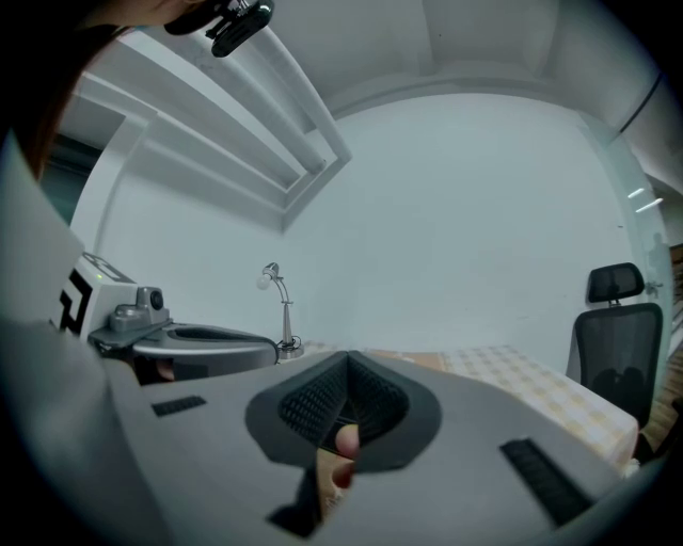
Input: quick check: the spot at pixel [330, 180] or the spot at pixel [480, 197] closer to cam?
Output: It's the spot at pixel [480, 197].
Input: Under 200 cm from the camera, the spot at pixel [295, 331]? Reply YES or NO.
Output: YES
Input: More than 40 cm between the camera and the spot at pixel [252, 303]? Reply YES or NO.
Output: YES
